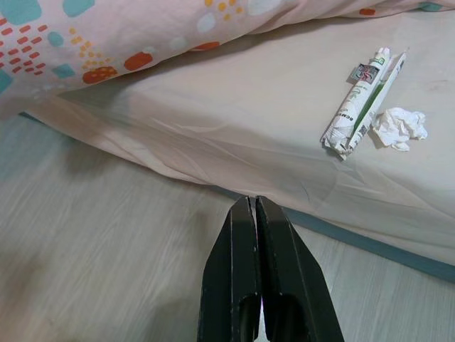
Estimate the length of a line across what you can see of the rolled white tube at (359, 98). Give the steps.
Actual size ≈ 3.5 cm
Endpoints: (348, 93), (378, 109)
Size in pixels = sqrt((378 - 348)^2 + (109 - 93)^2) = 34 px
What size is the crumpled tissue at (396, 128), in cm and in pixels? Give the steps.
Actual size ≈ 5.1 cm
Endpoints: (373, 124), (426, 134)
Size in pixels = sqrt((426 - 373)^2 + (134 - 124)^2) = 54 px
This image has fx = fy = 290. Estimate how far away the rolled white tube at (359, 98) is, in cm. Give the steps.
Depth = focal length * actual size / size in pixels = 290 * 3.5 / 34 = 29.9 cm
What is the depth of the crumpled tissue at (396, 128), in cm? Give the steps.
Depth = focal length * actual size / size in pixels = 290 * 5.1 / 54 = 27.4 cm
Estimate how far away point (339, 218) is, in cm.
39.3
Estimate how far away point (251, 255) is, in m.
0.07
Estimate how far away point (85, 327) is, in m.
0.65
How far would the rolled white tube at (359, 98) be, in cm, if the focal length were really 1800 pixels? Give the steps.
Depth = focal length * actual size / size in pixels = 1800 * 3.5 / 34 = 185.3 cm
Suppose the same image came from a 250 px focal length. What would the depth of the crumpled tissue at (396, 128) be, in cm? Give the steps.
Depth = focal length * actual size / size in pixels = 250 * 5.1 / 54 = 23.6 cm
